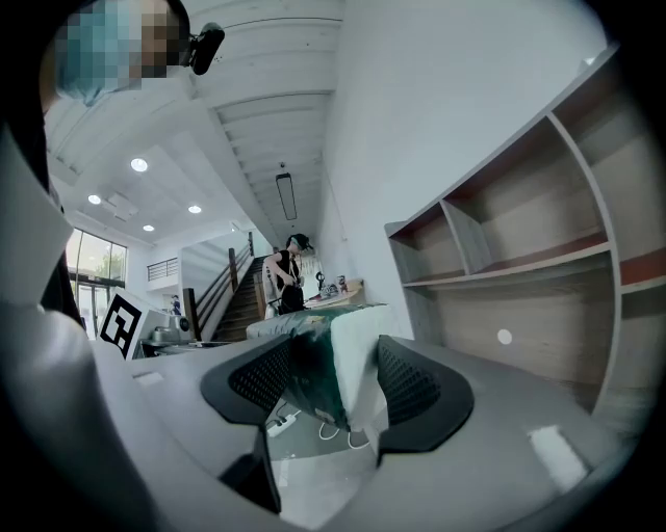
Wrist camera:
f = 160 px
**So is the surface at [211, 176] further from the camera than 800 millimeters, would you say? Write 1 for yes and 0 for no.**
1

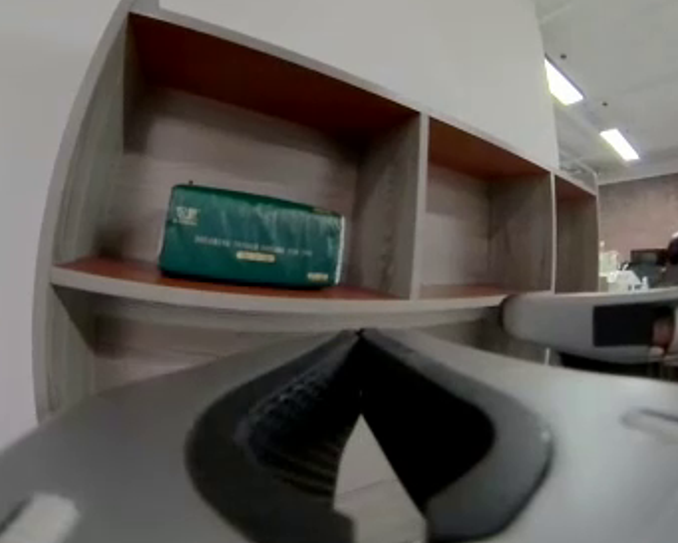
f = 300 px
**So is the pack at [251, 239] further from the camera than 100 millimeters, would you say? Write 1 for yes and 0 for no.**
1

